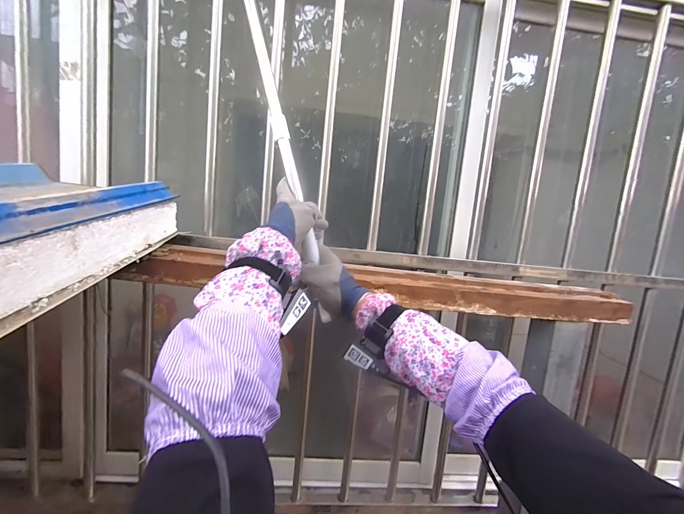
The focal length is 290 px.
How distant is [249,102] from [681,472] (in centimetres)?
171.8

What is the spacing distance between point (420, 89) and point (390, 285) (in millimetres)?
564

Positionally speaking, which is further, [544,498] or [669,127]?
[669,127]

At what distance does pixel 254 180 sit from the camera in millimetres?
727

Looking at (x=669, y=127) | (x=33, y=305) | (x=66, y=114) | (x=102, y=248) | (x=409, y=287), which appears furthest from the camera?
(x=669, y=127)

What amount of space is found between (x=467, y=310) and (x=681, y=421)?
102.8 centimetres

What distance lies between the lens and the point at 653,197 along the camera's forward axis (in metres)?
0.753

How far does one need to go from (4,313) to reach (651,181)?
126.4cm

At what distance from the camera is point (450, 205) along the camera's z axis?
788mm

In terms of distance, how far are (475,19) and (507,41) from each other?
0.154m

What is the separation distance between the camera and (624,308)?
24.72 inches

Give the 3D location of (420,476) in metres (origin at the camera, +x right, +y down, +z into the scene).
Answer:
(0.223, 0.623, 0.829)

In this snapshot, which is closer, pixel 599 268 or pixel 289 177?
pixel 289 177

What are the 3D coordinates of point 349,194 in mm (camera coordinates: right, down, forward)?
(20, -164, 769)

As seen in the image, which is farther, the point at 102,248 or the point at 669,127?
the point at 669,127

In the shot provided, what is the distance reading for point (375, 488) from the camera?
0.814 metres

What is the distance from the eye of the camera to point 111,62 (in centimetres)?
66.5

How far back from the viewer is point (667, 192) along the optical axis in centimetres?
74.7

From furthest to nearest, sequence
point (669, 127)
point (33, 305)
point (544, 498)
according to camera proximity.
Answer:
point (669, 127) → point (33, 305) → point (544, 498)

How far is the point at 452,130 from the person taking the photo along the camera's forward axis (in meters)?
0.775

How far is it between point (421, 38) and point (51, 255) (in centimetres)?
84.1

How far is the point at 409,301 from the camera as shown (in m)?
0.561

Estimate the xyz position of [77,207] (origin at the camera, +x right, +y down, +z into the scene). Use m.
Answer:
(-0.346, -0.064, 0.382)
